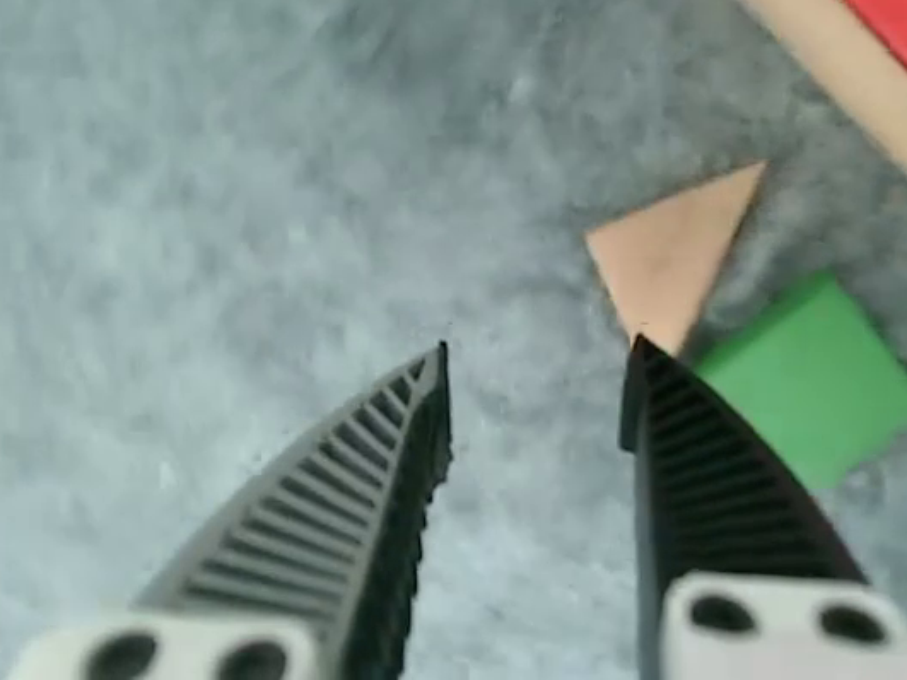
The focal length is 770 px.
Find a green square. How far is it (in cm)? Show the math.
Pixel: (812, 381)
Opposite edges: (759, 317), (866, 458)
Span in pixels = sqrt((866 - 759)^2 + (458 - 317)^2) = 177 px
Real span ≈ 3.7 cm
Depth = focal length * real span / span in pixels = 770 * 3.7 / 177 = 16.1 cm
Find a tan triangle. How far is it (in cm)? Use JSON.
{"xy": [672, 258], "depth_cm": 15.4}
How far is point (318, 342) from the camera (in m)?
0.169
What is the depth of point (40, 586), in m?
0.200
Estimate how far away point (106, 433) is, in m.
0.185
